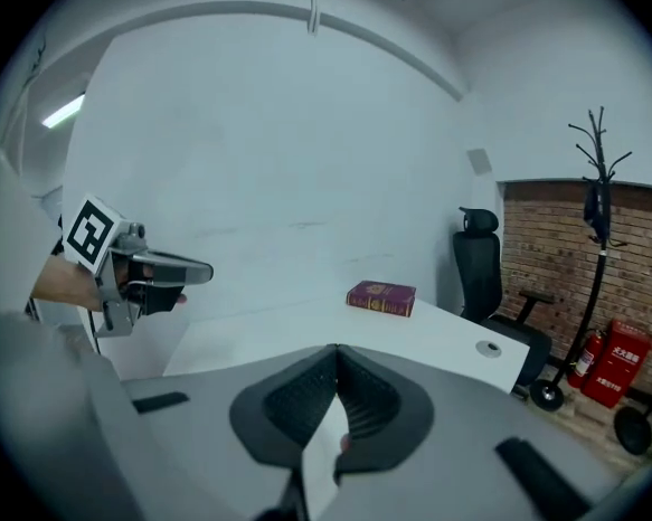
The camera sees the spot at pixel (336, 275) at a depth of 68 centimeters.
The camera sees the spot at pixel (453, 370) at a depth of 26 centimeters.
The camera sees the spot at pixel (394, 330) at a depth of 43 centimeters.
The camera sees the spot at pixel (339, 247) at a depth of 67 centimeters.
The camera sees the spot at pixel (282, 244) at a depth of 58 centimeters.
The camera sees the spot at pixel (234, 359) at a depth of 34 centimeters.
